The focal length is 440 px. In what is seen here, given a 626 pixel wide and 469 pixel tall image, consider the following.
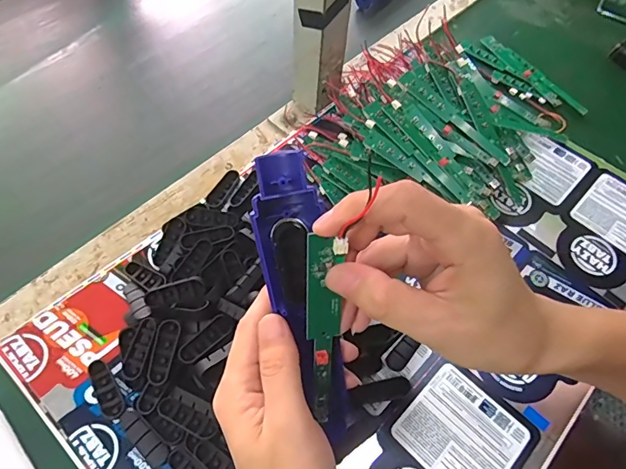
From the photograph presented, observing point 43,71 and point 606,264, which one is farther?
point 43,71

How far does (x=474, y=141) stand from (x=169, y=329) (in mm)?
340

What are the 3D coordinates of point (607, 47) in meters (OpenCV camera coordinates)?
(0.429, -0.273, 0.636)

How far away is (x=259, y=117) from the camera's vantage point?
1.783 feet

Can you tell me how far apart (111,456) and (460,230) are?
12.13 inches

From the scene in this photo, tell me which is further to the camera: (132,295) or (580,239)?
(580,239)

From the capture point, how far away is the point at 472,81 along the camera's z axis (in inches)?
18.74

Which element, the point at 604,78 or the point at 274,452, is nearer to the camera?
the point at 274,452

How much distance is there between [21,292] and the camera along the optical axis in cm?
40.8

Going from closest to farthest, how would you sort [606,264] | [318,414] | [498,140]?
1. [318,414]
2. [606,264]
3. [498,140]

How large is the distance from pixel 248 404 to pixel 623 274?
386mm

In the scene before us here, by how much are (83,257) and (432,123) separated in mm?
369

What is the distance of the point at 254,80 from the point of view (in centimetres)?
57.1

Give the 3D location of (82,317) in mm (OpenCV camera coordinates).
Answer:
(-196, 71, 381)

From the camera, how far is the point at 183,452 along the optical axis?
1.088 ft

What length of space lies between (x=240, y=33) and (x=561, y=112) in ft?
1.41

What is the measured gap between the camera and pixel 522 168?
473 millimetres

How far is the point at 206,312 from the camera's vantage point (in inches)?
14.29

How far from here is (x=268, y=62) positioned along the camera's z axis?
0.58m

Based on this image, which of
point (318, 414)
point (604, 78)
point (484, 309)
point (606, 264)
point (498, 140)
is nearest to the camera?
point (484, 309)

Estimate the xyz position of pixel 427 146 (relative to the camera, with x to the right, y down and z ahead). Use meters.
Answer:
(0.114, -0.087, 0.438)

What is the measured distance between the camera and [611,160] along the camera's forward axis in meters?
0.49

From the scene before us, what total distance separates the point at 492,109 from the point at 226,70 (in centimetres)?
33.3
